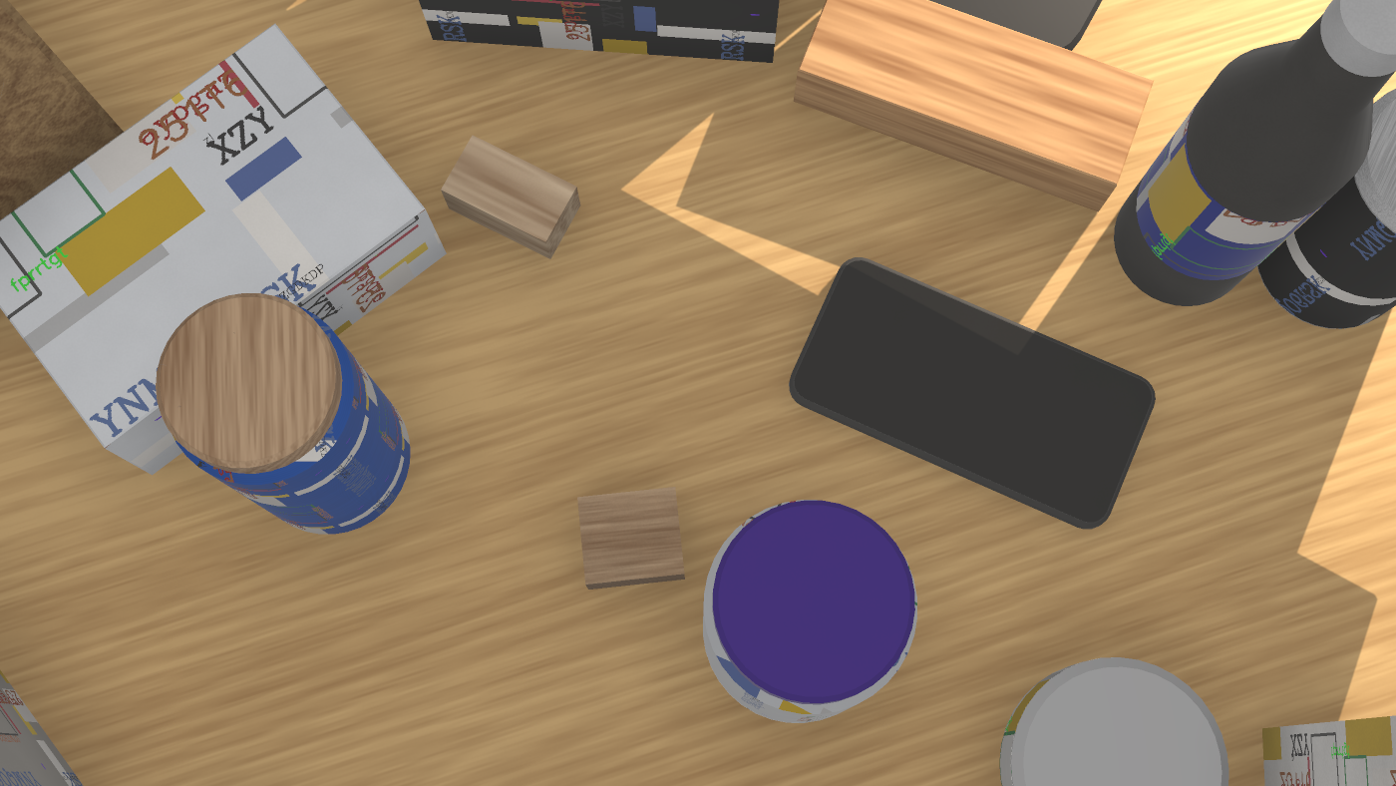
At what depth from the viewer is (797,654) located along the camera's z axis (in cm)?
59.7

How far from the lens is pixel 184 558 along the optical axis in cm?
72.4

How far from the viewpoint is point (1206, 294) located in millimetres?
731

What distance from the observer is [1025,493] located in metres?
0.72

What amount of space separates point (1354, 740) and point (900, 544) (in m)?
0.20

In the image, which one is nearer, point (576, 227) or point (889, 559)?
point (889, 559)

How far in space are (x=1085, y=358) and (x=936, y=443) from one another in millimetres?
74

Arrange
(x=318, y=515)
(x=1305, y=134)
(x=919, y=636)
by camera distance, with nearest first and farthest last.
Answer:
(x=1305, y=134) < (x=318, y=515) < (x=919, y=636)

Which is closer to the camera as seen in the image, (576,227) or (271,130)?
(271,130)

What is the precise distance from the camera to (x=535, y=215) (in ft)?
2.40

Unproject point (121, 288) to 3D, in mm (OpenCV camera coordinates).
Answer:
(-229, -41, 685)

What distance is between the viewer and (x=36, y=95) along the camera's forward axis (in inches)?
26.17

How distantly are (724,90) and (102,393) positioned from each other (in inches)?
11.61

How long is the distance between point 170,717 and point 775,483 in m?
0.27

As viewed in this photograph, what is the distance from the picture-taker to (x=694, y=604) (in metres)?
0.72

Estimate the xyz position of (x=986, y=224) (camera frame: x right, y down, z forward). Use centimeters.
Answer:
(12.6, -7.3, 75.6)

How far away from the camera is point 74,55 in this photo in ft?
2.54
